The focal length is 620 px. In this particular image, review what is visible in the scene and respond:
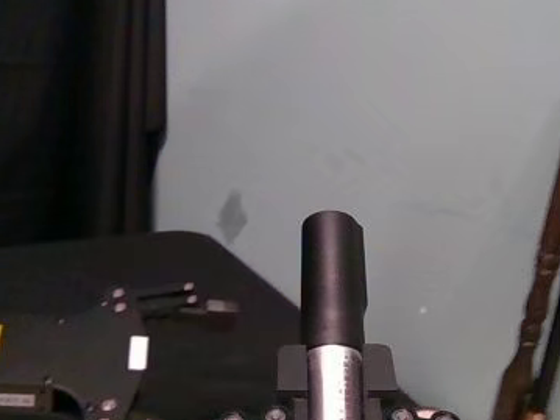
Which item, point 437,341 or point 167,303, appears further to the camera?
point 437,341

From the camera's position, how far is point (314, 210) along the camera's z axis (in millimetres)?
621

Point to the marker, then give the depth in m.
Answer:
(334,325), 0.160 m

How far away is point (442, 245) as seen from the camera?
504 mm

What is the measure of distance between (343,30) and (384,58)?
0.191 ft

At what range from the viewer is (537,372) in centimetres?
33.2

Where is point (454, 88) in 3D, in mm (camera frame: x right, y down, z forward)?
(141, -98, 482)

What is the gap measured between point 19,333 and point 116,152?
1.774ft

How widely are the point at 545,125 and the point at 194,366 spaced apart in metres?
0.341

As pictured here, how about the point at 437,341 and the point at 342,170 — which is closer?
the point at 437,341

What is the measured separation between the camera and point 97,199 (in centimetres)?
83.5

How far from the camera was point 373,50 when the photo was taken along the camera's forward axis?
21.42 inches

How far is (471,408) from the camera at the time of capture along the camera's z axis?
1.636 feet

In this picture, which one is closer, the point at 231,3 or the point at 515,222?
the point at 515,222

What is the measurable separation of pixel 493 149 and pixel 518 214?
0.174 ft

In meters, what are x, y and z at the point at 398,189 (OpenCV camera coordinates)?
(0.104, -0.018, 0.535)

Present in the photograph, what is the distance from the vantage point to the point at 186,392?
500 millimetres

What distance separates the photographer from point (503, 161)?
45.4 centimetres
